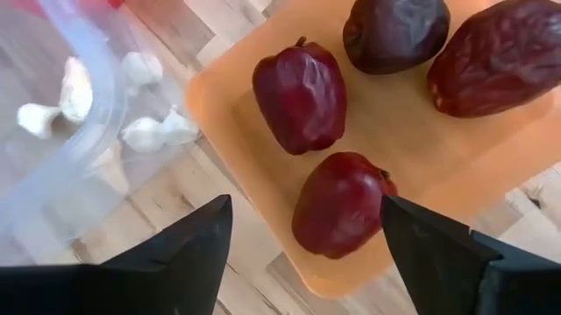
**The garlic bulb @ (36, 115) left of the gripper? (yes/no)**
yes

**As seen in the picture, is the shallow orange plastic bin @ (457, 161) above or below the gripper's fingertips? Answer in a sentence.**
The shallow orange plastic bin @ (457, 161) appears above the gripper's fingertips in the picture.

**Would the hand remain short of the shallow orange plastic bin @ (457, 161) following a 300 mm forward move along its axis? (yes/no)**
no

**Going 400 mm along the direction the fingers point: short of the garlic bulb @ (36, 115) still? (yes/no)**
no

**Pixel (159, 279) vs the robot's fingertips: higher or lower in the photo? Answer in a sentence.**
In the photo, pixel (159, 279) appears lower than the robot's fingertips.

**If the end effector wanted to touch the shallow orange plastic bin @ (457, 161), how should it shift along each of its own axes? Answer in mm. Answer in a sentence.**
It's 135 mm to the right, 32 mm down and 131 mm forward in the gripper's frame.

